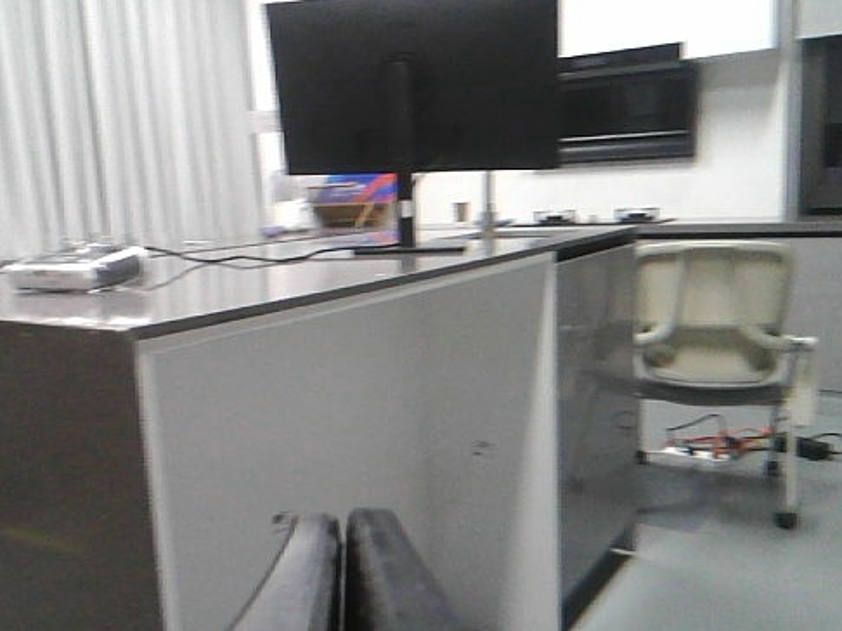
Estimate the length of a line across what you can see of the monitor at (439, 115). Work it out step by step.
Physical size ≈ 55.6 cm
Edge pixels: (283, 130), (556, 104)
Apparent size = √((556 - 283)² + (130 - 104)²) = 274 px
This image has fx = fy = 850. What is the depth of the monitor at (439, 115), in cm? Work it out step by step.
Distance = focal length · physical size / apparent size = 850 · 55.6 / 274 = 172.5 cm
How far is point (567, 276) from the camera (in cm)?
187.4
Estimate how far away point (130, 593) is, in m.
0.941
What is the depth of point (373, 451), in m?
1.665
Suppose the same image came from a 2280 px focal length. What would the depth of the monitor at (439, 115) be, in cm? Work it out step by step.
Distance = focal length · physical size / apparent size = 2280 · 55.6 / 274 = 462.7 cm
